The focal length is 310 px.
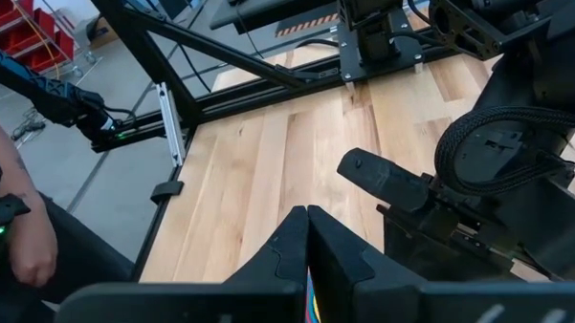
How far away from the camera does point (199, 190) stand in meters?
0.491

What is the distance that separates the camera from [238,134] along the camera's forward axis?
554mm

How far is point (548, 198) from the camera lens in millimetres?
164

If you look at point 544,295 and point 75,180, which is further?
point 75,180

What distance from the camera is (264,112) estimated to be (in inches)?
22.46

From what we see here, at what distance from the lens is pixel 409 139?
40.8cm

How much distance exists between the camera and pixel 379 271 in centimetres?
6.2

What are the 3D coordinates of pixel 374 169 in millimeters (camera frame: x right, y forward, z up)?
(49, 178, -5)

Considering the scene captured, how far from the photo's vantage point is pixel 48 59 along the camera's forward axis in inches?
150.02

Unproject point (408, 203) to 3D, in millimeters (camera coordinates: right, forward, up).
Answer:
(68, 176, -23)

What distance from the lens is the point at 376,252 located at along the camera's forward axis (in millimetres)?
71

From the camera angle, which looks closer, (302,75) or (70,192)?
(302,75)

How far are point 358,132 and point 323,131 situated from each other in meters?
0.054

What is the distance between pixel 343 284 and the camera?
0.065 metres

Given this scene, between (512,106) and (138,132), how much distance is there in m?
0.672

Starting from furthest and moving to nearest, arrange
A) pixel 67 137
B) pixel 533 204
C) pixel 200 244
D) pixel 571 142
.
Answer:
pixel 67 137 → pixel 200 244 → pixel 571 142 → pixel 533 204

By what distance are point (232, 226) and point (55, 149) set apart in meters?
3.339

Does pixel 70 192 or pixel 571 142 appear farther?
pixel 70 192

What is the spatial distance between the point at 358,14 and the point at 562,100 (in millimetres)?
336

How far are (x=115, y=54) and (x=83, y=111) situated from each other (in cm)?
437.8

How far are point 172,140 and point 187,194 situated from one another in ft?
0.398

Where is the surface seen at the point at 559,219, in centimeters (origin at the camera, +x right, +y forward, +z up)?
(13.7, 15.8, -2.9)

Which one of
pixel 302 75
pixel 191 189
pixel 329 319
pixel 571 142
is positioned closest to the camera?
pixel 329 319
